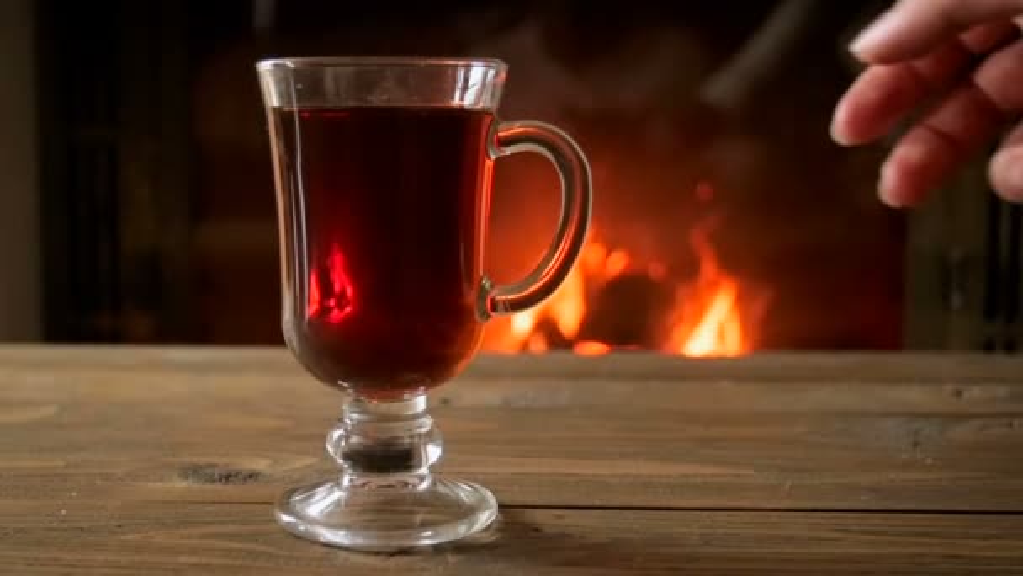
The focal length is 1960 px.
The longest side of the mug rim is approximately 7.5 centimetres.
The span of the red drink from edge to edge is 6.0 centimetres.
To fit around the glass mug, the fingers should spread 8.6 centimetres.
The object referred to as the glass mug is roughly 15.1 centimetres long.
